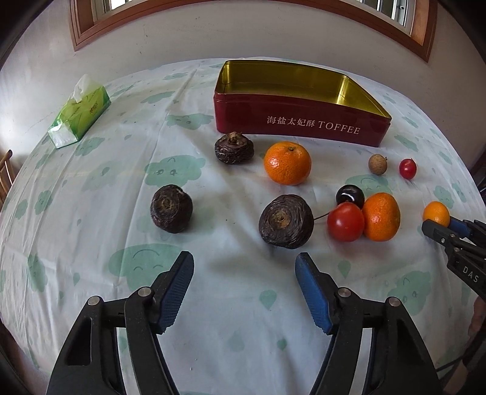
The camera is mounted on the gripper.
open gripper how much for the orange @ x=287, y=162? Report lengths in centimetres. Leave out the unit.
4.2

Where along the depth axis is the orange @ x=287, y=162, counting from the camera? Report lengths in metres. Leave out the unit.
0.147

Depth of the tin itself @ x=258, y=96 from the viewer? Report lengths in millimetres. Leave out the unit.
167

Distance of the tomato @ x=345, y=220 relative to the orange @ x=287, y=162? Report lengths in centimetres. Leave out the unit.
6.5

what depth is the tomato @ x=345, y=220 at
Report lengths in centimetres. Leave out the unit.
12.4

